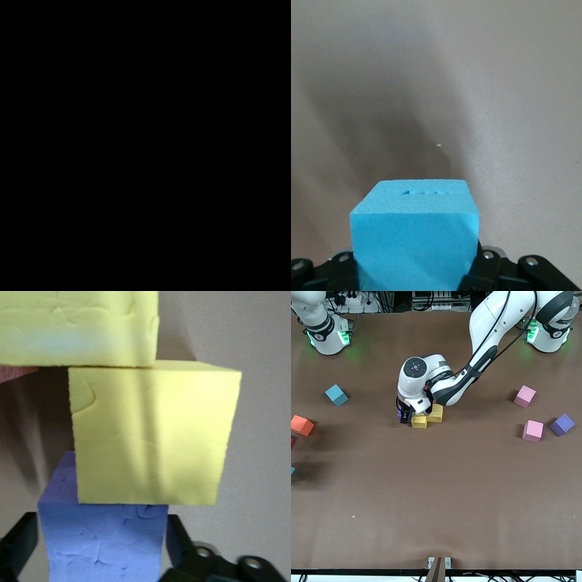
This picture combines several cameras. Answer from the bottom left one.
Query: Do I correct left or right to get aligned with the yellow block at pixel (x=152, y=437)?
Result: Right.
Query: What is the separation between the fingertips and the purple block at pixel (x=104, y=539)? Report lengths in meters. A rough figure will do.
Result: About 0.05 metres.
Query: In the gripper's own coordinates, how far up or down is the yellow block at pixel (x=152, y=437) from its approach axis? Report lengths in meters. A rough figure will do.
Result: 0.07 metres up.
Query: If I'm looking through this camera, how far away is the yellow block at pixel (x=152, y=437)? Report lengths in meters. A rough figure will do.
Result: About 0.09 metres.
